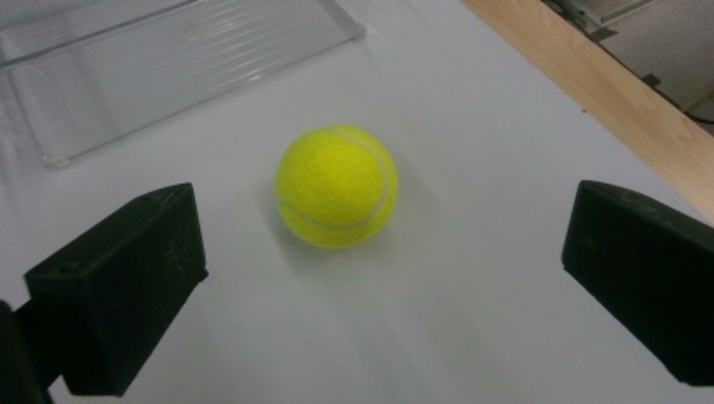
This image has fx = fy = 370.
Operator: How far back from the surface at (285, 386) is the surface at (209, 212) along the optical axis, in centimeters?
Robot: 4.1 cm.
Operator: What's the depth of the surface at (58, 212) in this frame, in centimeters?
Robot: 22.4 cm.
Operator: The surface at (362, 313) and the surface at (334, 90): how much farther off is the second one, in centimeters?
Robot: 7.3 cm.
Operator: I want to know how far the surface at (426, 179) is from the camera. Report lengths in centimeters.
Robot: 25.0 cm.
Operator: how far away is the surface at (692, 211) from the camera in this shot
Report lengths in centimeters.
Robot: 24.9 cm.
